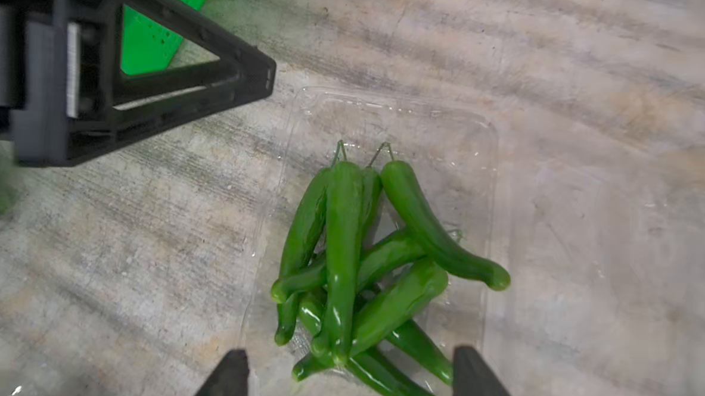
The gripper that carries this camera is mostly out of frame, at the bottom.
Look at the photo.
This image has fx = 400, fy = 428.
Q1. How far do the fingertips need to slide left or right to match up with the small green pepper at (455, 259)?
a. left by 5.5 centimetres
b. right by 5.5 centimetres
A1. b

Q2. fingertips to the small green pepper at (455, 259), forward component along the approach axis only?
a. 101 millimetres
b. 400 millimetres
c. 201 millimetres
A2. a

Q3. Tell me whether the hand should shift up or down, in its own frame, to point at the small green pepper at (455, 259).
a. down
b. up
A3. a

